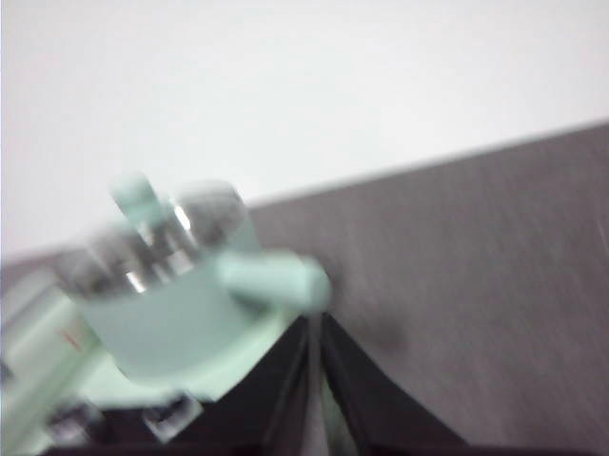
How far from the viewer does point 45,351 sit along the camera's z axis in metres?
0.362

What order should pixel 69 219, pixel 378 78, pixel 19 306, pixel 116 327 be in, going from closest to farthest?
pixel 116 327 → pixel 19 306 → pixel 378 78 → pixel 69 219

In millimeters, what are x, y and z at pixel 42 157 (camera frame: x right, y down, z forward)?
(-516, -133, 824)

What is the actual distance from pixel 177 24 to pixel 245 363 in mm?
563

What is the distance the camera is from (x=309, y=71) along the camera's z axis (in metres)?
0.676

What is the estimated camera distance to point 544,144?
0.651m

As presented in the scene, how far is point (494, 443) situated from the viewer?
27.0 centimetres

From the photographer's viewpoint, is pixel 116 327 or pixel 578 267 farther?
pixel 578 267

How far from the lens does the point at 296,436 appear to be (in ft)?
0.323

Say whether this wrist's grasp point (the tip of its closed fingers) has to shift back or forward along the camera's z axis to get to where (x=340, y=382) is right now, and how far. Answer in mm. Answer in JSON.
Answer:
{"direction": "back", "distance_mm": 38}

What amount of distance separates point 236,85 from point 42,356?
19.51 inches

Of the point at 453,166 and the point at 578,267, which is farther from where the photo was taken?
the point at 453,166

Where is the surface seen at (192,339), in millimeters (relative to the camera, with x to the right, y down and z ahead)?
(-90, 86, 325)

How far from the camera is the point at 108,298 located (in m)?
0.305

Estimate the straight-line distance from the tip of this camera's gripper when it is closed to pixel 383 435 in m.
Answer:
0.056

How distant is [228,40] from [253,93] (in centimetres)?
8.6

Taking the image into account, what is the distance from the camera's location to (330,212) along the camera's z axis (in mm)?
670

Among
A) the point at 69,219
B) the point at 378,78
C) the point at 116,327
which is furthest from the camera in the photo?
the point at 69,219

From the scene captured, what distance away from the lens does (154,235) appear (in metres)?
0.353

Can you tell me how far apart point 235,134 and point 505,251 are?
0.486 meters

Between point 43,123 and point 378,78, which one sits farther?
point 43,123

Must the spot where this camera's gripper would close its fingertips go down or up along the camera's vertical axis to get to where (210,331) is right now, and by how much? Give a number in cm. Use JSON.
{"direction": "down", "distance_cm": 5.1}

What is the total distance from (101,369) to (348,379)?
0.365m

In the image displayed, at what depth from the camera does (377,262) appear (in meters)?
0.500

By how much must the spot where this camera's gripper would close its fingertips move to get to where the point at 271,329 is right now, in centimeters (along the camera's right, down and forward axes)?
(-3.4, 5.5, 23.0)

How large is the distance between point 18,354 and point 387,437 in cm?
37.7

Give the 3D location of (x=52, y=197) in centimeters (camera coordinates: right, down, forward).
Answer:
(-52.2, -6.0, 86.9)
